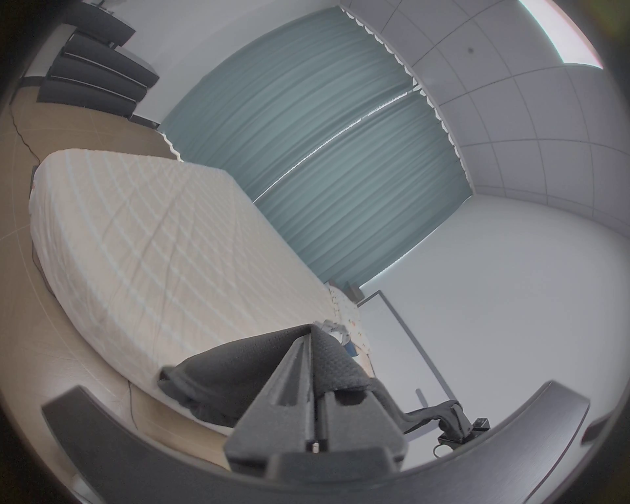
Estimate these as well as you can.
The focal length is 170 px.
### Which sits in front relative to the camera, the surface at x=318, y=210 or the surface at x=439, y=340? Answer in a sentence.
It's the surface at x=439, y=340.

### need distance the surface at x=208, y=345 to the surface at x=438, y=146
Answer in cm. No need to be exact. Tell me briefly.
Best guess: 278 cm.

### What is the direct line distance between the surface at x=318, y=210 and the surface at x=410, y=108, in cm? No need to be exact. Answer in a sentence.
It comes to 174 cm.

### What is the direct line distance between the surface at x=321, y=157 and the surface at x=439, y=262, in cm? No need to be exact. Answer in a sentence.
That's roughly 171 cm.

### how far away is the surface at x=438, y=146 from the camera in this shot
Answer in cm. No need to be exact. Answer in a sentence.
I'd estimate 167 cm.

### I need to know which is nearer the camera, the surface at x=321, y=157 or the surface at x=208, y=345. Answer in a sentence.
That's the surface at x=208, y=345.

